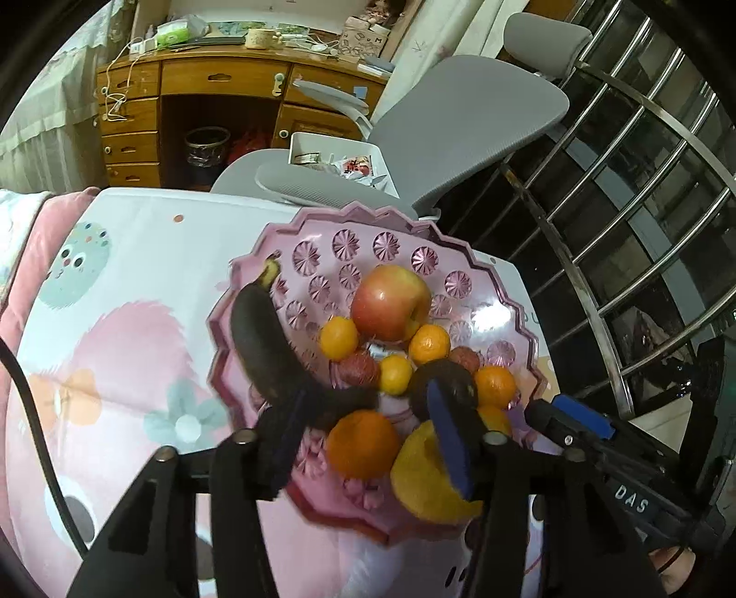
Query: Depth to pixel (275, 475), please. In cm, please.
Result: 6.7
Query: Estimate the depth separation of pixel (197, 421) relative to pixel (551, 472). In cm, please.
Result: 11.2
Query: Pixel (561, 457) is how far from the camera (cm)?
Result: 6.5
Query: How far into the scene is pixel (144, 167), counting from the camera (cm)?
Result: 81.3
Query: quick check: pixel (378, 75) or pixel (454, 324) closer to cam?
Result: pixel (454, 324)
